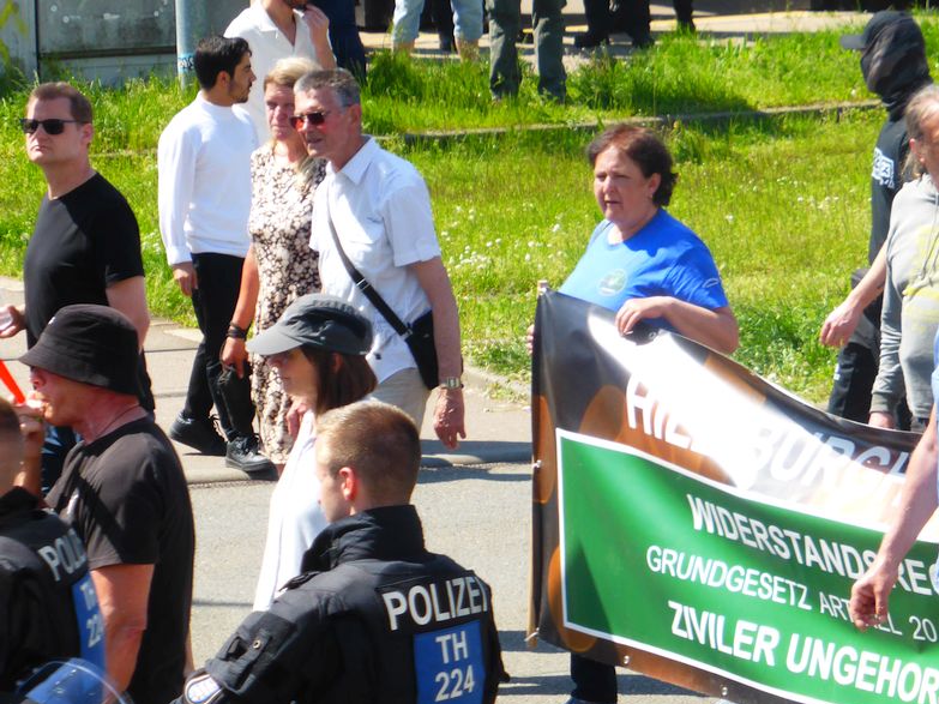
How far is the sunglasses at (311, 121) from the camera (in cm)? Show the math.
Edge pixels: (292, 119), (327, 113)
Physical span across the line of sight ≈ 10.9 cm
Span in the image = √((327 - 292)² + (119 - 113)²) = 36 px
Focal length ≈ 7910 px
Distance = focal length · physical span / span in the image = 7910 · 10.9 / 36 = 2395.0 cm
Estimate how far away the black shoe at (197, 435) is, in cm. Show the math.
Edge pixels: (171, 426), (226, 447)
Physical span across the line of sight ≈ 23.3 cm
Span in the image = √((226 - 171)² + (447 - 426)²) = 59 px
Distance = focal length · physical span / span in the image = 7910 · 23.3 / 59 = 3123.8 cm
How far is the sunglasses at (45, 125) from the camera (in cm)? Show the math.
Edge pixels: (19, 121), (72, 122)
Physical span across the line of sight ≈ 15.7 cm
Span in the image = √((72 - 19)² + (122 - 121)²) = 53 px
Distance = focal length · physical span / span in the image = 7910 · 15.7 / 53 = 2343.2 cm
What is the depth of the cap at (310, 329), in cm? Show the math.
Edge pixels: (247, 345), (373, 342)
Physical span across the line of sight ≈ 27.5 cm
Span in the image = √((373 - 247)² + (345 - 342)²) = 126 px
Distance = focal length · physical span / span in the image = 7910 · 27.5 / 126 = 1726.4 cm
